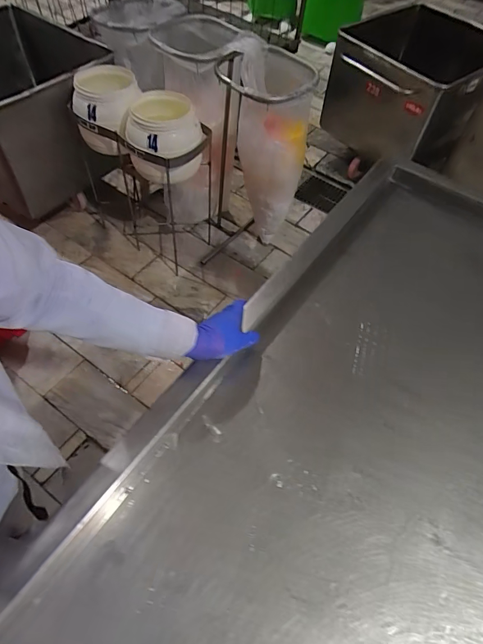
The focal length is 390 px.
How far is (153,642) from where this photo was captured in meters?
0.450

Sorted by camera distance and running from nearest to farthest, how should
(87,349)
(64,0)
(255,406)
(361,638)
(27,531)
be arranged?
1. (361,638)
2. (255,406)
3. (27,531)
4. (87,349)
5. (64,0)

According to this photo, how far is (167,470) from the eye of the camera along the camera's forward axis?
543mm

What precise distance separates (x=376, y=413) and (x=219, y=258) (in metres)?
1.343

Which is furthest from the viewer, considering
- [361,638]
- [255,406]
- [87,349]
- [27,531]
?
[87,349]

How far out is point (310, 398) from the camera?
0.635 metres

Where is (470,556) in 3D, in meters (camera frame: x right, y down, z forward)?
(0.305, 0.311, 0.522)

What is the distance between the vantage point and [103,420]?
1395 mm

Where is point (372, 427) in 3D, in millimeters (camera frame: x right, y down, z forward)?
(206, 166, 616)

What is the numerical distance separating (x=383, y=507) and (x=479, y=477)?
0.165 metres

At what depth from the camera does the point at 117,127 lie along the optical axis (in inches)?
54.63

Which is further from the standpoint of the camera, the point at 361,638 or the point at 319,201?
the point at 319,201

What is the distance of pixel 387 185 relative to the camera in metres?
0.921

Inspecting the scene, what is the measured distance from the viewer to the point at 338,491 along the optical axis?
55.1 centimetres

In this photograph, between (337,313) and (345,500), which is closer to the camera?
(345,500)

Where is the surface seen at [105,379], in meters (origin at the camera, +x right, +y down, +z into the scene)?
(-0.523, 0.219, 1.506)

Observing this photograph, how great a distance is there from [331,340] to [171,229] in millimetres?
1399

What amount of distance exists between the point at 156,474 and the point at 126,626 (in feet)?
0.553

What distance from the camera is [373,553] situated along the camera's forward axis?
20.10 inches

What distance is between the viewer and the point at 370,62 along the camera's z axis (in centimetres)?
177.6

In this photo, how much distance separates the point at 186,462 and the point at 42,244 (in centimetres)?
33.9

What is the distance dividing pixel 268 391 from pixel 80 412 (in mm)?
1016

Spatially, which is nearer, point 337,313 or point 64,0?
point 337,313
